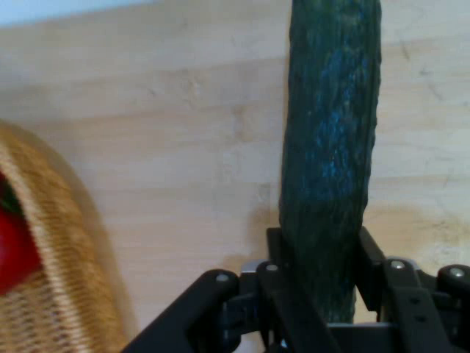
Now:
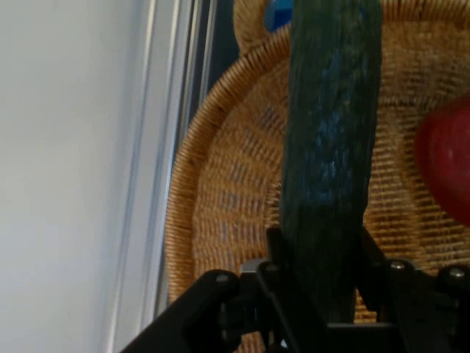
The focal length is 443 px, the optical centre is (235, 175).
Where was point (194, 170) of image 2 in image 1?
out of view
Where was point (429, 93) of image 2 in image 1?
out of view
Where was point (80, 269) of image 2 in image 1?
out of view
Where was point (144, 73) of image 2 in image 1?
out of view
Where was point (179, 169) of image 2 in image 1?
out of view
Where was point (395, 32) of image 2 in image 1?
out of view
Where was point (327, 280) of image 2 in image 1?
moved
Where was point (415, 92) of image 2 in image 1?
out of view
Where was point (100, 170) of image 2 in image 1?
out of view
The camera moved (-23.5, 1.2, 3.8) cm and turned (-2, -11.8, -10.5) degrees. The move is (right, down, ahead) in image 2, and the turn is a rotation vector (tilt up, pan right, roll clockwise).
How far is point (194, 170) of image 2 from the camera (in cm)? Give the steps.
In image 1: out of view, so can't triangulate
Depth by eye ≈ 31.6 cm
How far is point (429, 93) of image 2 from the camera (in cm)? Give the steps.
In image 1: out of view, so can't triangulate
Depth by eye ≈ 28.1 cm
